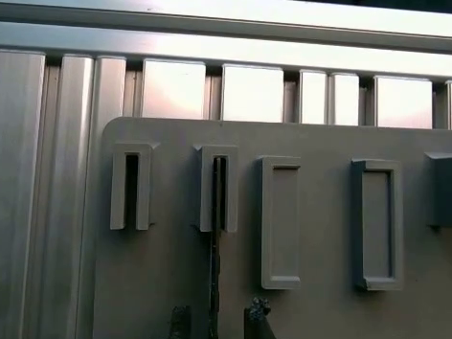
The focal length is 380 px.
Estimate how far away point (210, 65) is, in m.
0.189
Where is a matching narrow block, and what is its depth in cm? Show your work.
Location: (375, 178)
Edges: (377, 160), (377, 289)
Apparent span = 289 - 160 = 129 px
Actual span ≈ 5.8 cm
Depth = focal length × actual span / apparent span = 380 × 5.8 / 129 = 17.1 cm
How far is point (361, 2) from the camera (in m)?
1.046
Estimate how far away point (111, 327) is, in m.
0.172
